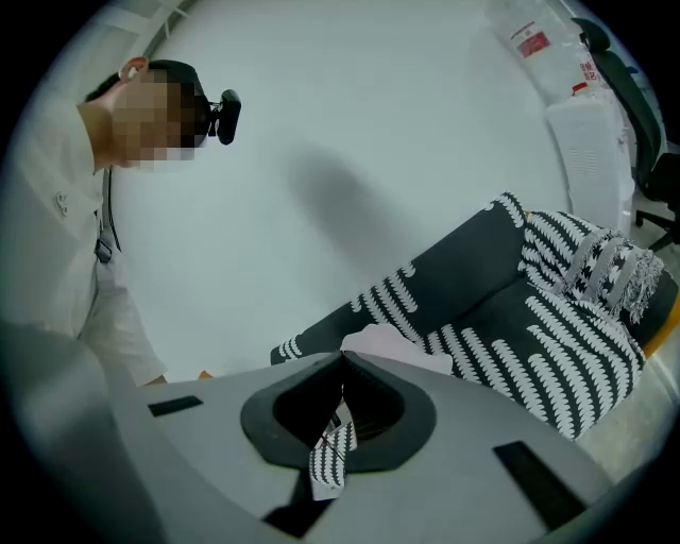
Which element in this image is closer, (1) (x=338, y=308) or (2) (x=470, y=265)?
(2) (x=470, y=265)

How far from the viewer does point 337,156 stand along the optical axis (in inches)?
18.68

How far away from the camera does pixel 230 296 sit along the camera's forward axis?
79.7cm

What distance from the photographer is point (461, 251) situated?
1.656ft

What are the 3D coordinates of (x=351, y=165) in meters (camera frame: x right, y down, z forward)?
(0.030, -0.360, 0.483)

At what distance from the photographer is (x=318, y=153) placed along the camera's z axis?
0.474 metres

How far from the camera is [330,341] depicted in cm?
76.7

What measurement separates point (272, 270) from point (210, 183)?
49.5 cm

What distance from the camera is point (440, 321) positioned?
0.590 meters

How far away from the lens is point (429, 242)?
0.566m

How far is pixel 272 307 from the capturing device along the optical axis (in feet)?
2.576

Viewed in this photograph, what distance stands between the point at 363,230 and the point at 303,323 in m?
0.560

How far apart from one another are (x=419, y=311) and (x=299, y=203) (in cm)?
62.7

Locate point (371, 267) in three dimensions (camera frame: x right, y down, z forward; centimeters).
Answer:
(11.7, -1.8, 63.8)

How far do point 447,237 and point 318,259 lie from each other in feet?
1.686

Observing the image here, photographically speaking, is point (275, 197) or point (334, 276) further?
point (334, 276)

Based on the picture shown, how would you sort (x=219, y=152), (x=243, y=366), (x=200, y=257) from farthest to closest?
1. (x=243, y=366)
2. (x=200, y=257)
3. (x=219, y=152)

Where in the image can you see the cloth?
[388,345]
